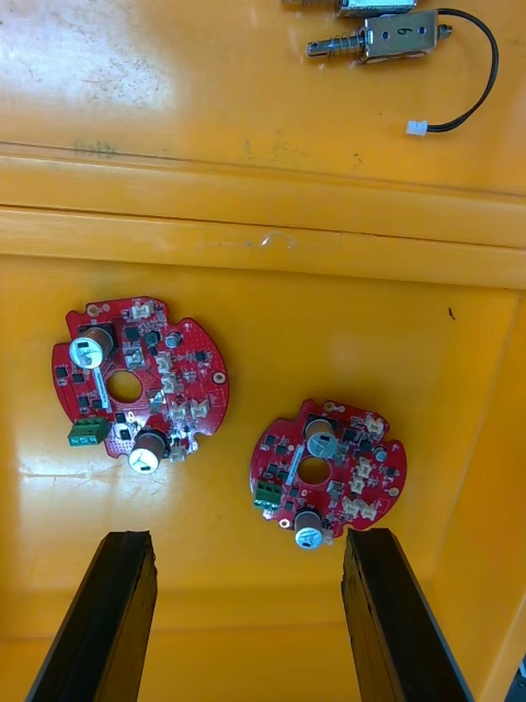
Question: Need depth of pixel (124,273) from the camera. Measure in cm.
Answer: Approximately 21.0 cm.

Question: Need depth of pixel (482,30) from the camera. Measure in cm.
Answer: Approximately 18.5 cm.

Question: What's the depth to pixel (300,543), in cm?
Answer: Approximately 25.2 cm.

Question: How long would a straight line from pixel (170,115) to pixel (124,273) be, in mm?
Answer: Approximately 74 mm.

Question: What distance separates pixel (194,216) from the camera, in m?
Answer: Approximately 0.142 m.

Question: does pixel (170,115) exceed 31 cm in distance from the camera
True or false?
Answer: False.

